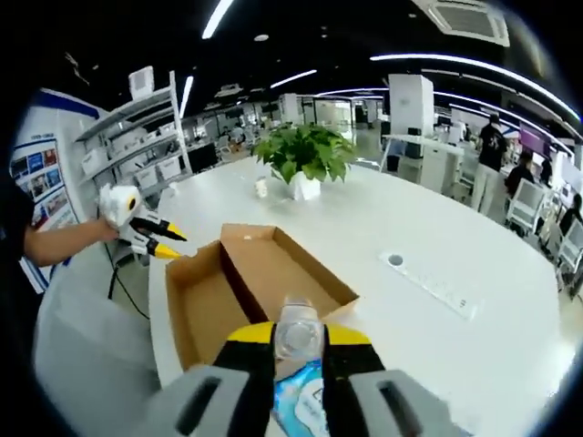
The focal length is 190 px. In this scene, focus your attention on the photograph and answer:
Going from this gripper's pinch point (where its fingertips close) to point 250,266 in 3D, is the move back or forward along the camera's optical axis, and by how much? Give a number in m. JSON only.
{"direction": "forward", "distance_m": 0.236}

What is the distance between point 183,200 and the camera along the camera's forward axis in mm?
963

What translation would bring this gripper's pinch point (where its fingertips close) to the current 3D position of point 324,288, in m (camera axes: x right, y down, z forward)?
(0.040, 0.054, 0.250)

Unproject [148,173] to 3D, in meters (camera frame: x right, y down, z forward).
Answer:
(-1.740, -0.701, 1.619)

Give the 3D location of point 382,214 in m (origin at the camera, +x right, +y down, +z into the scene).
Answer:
(0.285, -0.069, 0.621)

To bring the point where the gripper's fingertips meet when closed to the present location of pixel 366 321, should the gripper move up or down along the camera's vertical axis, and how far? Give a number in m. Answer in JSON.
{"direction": "down", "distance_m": 0.110}

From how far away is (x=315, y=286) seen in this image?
1.246 feet

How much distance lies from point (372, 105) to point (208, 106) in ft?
17.277

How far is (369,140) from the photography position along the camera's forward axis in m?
4.809

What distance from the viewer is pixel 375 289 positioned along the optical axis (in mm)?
380

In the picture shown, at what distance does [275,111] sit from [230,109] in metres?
1.561

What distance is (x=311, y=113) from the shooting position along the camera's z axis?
5468 mm

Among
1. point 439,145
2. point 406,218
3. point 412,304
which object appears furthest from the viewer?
point 439,145

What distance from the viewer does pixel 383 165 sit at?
133.92 inches

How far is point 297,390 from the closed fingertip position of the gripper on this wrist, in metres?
0.182

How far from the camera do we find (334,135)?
1.967 feet

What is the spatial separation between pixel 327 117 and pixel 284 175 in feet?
20.072

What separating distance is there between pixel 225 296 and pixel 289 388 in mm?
255

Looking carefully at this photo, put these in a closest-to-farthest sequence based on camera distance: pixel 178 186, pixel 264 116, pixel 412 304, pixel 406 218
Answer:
pixel 412 304 < pixel 406 218 < pixel 178 186 < pixel 264 116

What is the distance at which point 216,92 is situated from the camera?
4.198 metres

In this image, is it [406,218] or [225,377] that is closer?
[225,377]

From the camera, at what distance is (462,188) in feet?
7.047

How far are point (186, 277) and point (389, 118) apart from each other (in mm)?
5792

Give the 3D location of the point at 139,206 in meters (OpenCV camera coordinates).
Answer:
(-0.319, -0.056, 0.283)

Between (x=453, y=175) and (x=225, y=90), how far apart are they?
6.095 metres

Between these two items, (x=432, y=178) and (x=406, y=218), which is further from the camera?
(x=432, y=178)

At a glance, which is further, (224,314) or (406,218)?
(406,218)
